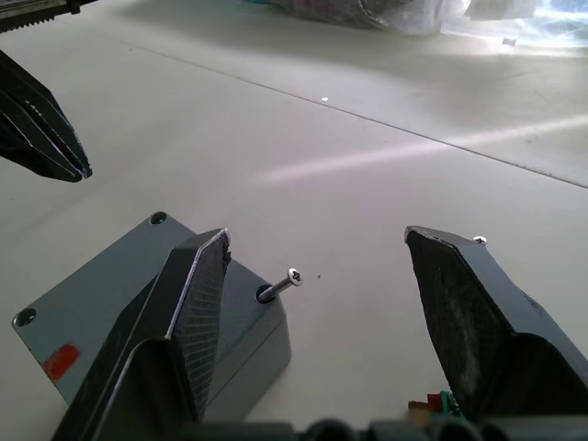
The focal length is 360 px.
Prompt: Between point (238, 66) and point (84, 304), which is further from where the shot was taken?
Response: Point (238, 66), it's more distant.

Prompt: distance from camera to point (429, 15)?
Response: The depth is 15.2 in.

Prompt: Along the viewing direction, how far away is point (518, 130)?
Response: About 10.6 in from the camera.

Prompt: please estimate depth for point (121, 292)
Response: Looks like 5.3 in.

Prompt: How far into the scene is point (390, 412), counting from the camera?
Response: Looks like 5.8 in.

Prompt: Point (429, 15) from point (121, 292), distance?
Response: Around 16.2 in.

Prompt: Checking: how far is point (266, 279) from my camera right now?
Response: I'd say 7.9 in.

